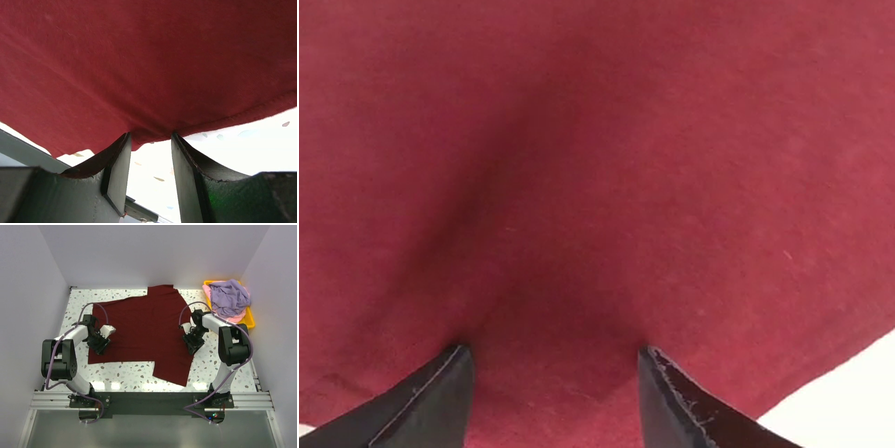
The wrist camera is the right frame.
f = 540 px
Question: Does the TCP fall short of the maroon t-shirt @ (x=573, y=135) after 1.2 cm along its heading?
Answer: yes

